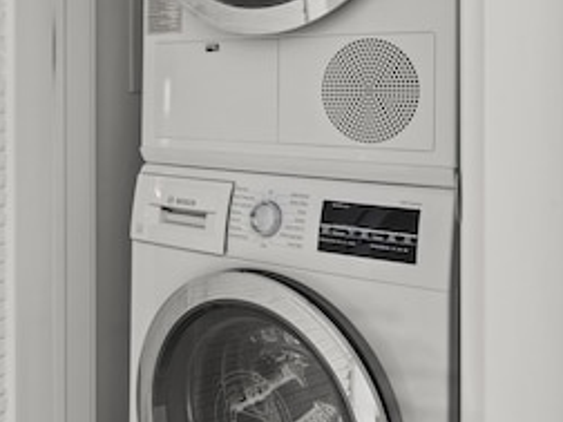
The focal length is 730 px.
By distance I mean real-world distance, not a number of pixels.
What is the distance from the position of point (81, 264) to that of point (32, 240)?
147 millimetres

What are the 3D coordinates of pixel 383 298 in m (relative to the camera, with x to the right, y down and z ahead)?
(0.16, 0.13, 1.16)

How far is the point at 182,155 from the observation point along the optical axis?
140cm

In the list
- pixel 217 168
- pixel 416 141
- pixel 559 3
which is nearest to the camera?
pixel 559 3

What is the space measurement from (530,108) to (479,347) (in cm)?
29

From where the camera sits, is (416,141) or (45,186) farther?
(45,186)

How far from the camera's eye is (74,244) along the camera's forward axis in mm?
1456

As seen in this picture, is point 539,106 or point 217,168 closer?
point 539,106

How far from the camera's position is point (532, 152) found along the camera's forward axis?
2.64 feet

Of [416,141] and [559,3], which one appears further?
[416,141]

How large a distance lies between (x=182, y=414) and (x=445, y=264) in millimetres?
611

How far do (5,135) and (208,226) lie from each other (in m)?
0.39

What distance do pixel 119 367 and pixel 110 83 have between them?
0.65m

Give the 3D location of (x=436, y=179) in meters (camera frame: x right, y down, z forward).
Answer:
(0.24, -0.05, 1.12)

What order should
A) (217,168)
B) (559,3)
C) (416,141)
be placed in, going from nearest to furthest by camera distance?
(559,3), (416,141), (217,168)

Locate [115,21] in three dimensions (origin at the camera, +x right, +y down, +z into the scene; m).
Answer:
(-0.37, -0.42, 1.58)

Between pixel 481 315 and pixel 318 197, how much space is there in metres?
0.42

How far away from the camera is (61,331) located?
4.76 feet

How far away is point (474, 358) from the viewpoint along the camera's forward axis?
0.90 metres

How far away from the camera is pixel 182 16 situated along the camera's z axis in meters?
1.37

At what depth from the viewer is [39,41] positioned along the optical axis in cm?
132

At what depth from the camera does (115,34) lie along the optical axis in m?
1.59

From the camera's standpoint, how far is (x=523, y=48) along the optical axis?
0.79 meters
